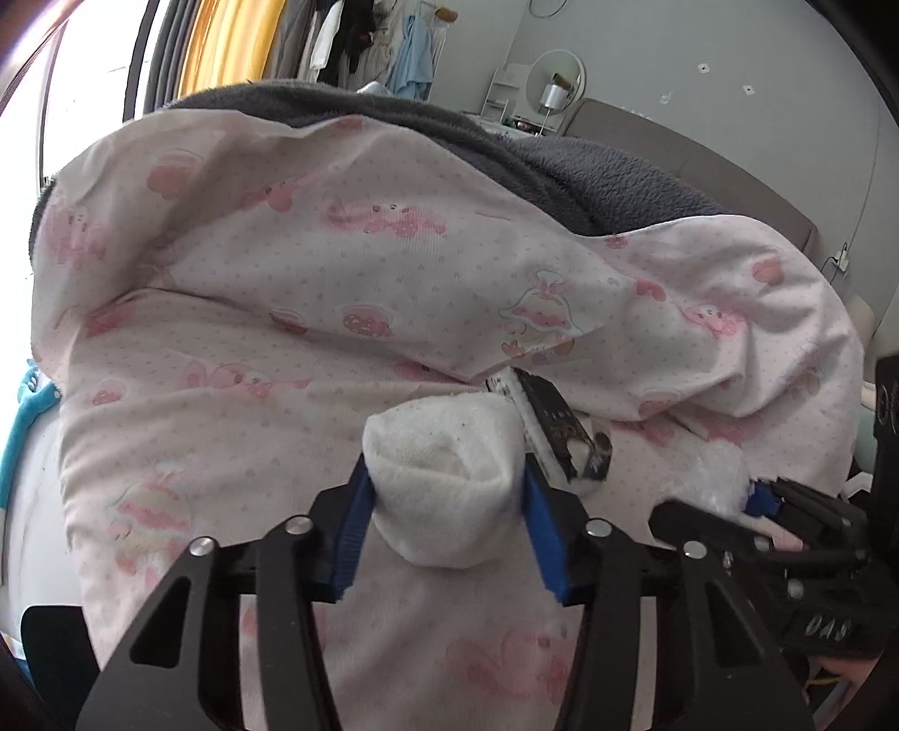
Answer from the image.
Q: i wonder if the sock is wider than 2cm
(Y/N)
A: Y
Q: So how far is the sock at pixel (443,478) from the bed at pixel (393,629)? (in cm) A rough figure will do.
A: I'd say 6cm.
